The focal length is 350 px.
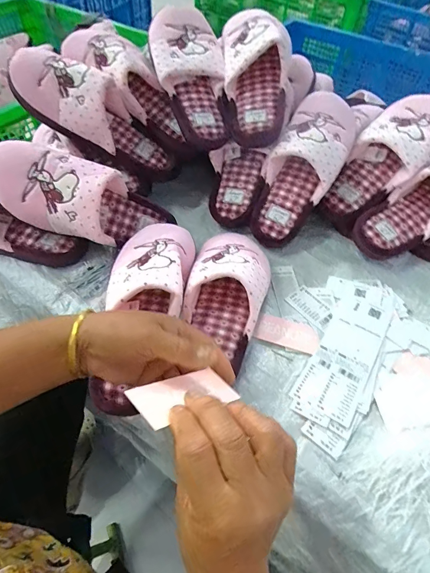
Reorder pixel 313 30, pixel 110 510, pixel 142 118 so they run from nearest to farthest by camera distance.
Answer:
pixel 142 118
pixel 110 510
pixel 313 30

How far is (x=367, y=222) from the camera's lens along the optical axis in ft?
1.807

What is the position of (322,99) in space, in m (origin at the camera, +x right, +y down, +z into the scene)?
(0.177, -0.306, 0.577)

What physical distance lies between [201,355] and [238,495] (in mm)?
113

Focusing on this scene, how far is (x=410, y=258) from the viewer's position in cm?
56.6

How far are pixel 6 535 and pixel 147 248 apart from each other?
0.327m

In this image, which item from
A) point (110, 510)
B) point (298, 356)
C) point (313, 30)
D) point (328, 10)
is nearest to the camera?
point (298, 356)

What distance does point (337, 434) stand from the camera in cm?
38.7

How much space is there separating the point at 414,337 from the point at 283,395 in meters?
0.205

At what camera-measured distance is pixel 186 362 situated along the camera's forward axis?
301 millimetres

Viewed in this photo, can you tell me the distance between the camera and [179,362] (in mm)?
301

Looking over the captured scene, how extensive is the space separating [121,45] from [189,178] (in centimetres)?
21.7

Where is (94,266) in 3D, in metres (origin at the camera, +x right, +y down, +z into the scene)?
(-0.175, -0.029, 0.511)

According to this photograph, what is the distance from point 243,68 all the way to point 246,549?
1.928ft

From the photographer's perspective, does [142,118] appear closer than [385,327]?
No

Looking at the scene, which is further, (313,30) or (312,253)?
(313,30)

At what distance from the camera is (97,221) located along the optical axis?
469 mm

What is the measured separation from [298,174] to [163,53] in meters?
0.278

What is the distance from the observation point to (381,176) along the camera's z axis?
1.853ft

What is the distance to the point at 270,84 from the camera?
21.93 inches

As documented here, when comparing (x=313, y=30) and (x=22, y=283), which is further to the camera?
(x=313, y=30)

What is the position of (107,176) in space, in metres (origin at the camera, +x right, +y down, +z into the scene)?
(-0.143, -0.147, 0.469)

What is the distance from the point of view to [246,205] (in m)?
0.574
